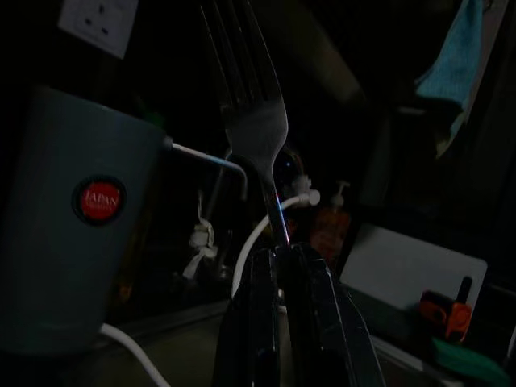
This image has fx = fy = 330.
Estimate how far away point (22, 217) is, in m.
0.272
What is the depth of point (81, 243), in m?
0.289
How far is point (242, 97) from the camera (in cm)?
12.6
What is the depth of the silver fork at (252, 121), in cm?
12.0
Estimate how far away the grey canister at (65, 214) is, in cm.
28.7
